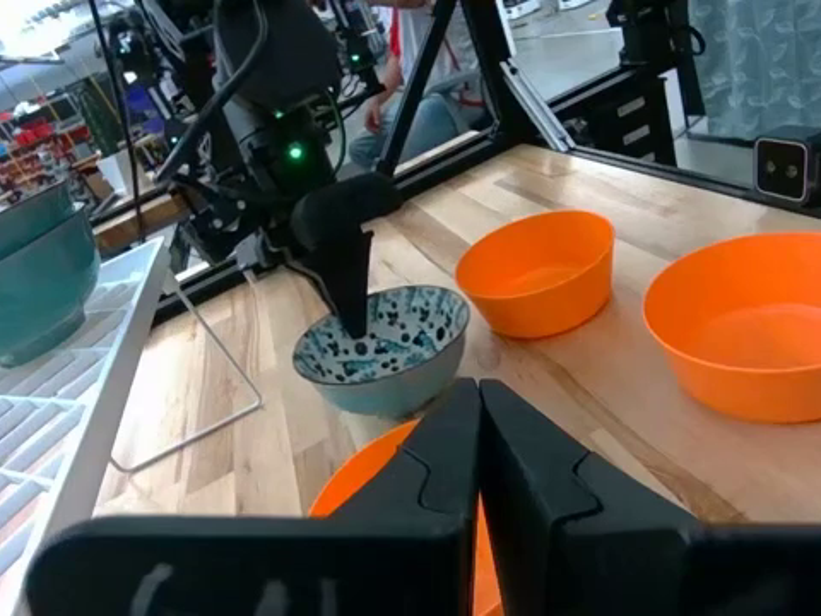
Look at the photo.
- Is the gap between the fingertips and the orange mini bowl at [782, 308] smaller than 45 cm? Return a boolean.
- true
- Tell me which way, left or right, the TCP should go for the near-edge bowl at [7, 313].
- left
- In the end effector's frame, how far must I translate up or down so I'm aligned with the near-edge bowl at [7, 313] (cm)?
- down: 3.3 cm
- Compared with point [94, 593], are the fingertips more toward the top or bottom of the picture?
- top
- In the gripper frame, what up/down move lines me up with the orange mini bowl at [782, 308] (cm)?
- down: 5.4 cm
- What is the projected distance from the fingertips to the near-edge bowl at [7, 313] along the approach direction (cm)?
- 14.5 cm
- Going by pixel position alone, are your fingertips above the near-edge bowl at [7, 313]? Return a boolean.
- false
